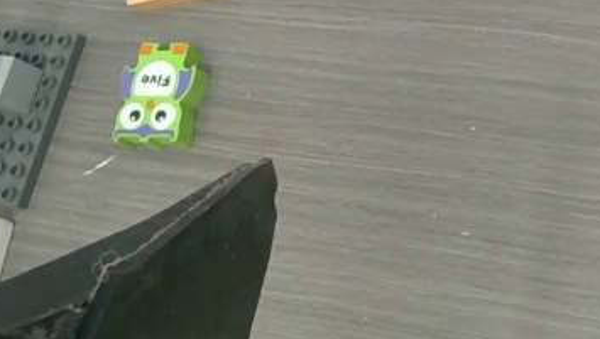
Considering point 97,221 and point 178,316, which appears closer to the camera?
point 178,316

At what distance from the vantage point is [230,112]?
1.661ft

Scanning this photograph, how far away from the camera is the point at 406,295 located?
428 mm

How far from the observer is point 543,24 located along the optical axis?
43.4 centimetres

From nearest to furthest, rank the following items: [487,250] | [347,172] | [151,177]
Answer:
[487,250] < [347,172] < [151,177]

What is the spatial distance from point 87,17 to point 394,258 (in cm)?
30.1

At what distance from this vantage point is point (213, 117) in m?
0.511

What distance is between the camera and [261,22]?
51.6 cm

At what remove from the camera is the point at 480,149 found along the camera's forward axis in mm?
431

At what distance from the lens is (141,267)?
9.9 centimetres

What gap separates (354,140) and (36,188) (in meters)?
0.228

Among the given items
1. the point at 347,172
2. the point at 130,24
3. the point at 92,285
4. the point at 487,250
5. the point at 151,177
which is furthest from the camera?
the point at 130,24

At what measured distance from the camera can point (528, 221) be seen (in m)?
0.409

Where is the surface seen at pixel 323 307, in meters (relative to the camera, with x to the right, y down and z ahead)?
(0.017, 0.081, 0.447)

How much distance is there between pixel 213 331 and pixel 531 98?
1.130ft

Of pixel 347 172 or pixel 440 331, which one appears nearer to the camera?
pixel 440 331

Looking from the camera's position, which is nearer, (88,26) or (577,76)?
(577,76)

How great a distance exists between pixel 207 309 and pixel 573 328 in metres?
0.318

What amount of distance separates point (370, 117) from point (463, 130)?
0.201ft

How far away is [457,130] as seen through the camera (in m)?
0.440

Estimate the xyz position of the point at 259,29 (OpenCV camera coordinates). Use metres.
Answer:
(-0.026, -0.097, 0.515)

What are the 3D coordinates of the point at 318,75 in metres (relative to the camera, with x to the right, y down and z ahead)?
(0.014, -0.063, 0.488)

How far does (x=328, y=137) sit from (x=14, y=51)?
0.255 metres
